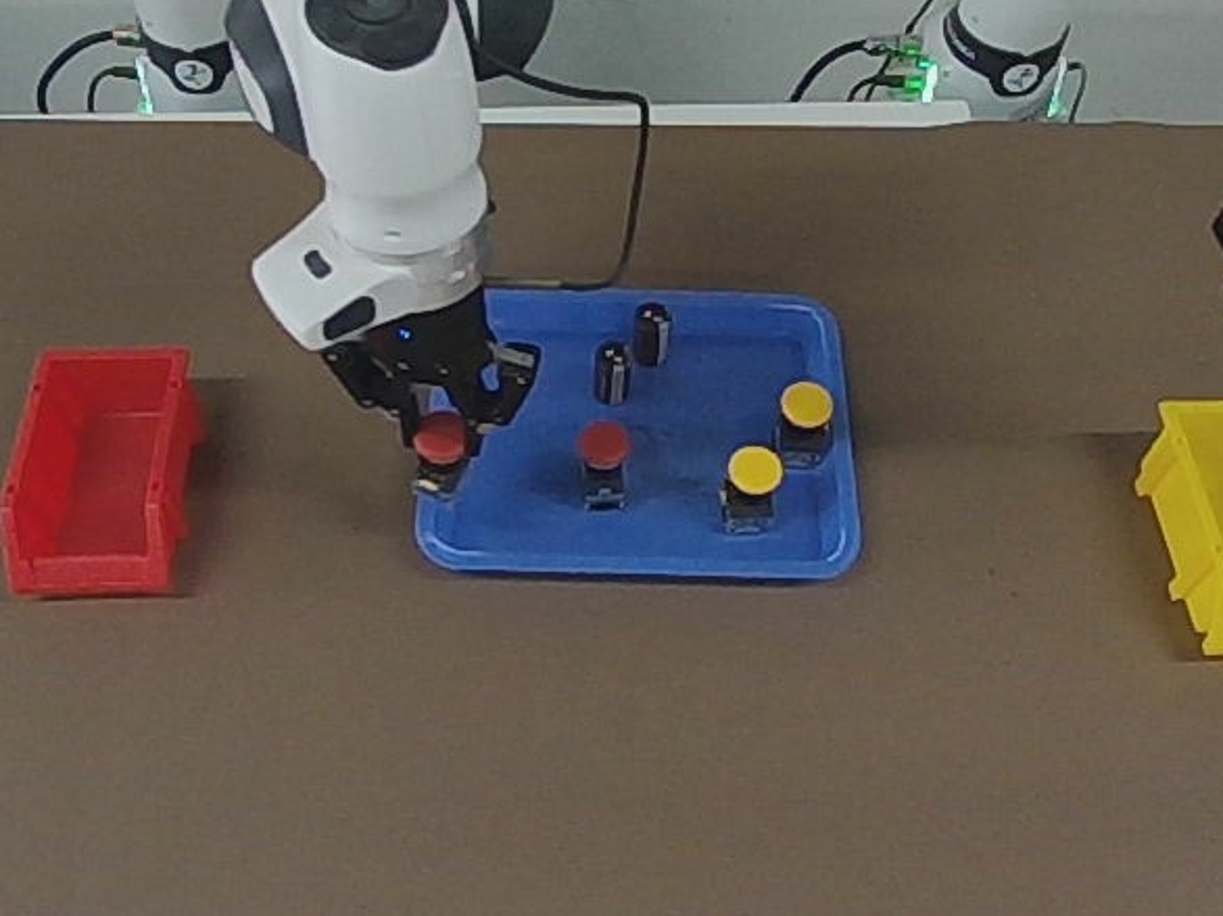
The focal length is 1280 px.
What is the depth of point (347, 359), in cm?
80.9
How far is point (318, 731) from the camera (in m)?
0.890
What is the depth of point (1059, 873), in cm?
84.4
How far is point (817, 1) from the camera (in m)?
1.926
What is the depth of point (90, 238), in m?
1.141
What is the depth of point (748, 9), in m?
1.933
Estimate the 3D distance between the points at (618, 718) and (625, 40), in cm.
130.0
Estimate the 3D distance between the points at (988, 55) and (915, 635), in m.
0.651
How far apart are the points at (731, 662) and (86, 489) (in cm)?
51.0
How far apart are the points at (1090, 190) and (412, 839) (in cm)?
83.3
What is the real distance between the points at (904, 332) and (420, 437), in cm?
46.8
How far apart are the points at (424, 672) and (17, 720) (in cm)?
28.2
